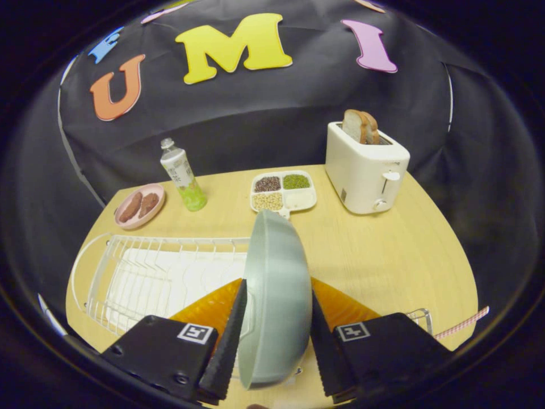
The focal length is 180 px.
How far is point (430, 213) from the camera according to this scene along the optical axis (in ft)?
1.207

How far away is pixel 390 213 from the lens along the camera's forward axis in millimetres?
389

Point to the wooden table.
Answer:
[377, 255]

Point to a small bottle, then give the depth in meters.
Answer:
(183,177), 0.392 meters

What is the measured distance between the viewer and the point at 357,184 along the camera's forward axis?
337mm

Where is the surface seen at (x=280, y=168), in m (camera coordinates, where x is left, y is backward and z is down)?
(-0.026, -0.613, -0.141)

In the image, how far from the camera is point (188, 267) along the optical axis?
0.318 m

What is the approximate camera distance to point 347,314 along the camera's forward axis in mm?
80

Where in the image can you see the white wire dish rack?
(156,278)

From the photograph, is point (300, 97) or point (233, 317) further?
point (300, 97)

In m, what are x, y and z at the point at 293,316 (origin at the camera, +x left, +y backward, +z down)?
(-0.011, -0.081, 0.069)

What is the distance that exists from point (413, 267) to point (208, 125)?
727 millimetres

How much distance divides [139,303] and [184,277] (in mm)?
139

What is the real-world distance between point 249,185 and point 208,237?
0.223m

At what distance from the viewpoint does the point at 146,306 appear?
239mm

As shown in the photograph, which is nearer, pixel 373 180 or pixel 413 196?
pixel 373 180

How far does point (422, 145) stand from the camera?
539 millimetres

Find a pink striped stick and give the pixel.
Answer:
(462, 324)

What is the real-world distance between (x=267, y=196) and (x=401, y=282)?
1.264ft

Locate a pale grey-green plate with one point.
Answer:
[275,295]

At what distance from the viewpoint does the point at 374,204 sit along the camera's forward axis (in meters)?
0.356

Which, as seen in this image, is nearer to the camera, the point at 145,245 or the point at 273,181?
the point at 145,245
